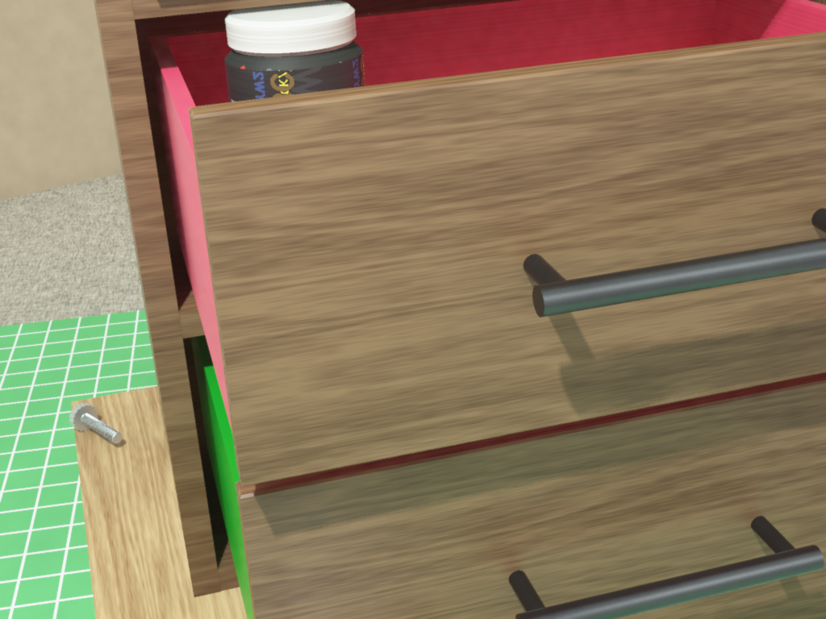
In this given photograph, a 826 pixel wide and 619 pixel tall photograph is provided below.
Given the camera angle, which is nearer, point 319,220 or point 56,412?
point 319,220

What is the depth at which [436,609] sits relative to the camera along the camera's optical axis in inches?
19.18

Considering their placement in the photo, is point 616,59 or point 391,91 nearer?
point 391,91

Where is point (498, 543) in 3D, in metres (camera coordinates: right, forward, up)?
(0.036, 0.482, -0.099)

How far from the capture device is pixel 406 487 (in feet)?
1.502

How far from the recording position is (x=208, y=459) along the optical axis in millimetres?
723

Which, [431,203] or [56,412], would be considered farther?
[56,412]

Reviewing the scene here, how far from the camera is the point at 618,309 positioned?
426 millimetres

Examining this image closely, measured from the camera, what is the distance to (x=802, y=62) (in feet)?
1.330

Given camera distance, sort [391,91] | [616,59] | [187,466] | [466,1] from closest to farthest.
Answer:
1. [391,91]
2. [616,59]
3. [187,466]
4. [466,1]

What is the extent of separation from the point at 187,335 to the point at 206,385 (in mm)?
52

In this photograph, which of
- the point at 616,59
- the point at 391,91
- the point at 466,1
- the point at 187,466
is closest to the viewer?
the point at 391,91

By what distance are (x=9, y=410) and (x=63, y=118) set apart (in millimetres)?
2756

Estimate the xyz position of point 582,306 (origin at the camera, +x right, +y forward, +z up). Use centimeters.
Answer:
(5.6, 37.9, 0.1)

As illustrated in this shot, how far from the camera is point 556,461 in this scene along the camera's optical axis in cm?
47.3

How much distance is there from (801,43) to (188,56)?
329mm

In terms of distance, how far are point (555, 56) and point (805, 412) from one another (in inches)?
10.52

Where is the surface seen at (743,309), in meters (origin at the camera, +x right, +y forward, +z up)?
(0.127, 0.442, 0.000)

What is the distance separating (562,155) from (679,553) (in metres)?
0.212

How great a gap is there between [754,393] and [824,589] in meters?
0.125

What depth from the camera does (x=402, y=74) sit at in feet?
2.109

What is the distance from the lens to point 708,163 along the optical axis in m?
0.411

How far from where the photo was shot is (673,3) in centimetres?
67.1
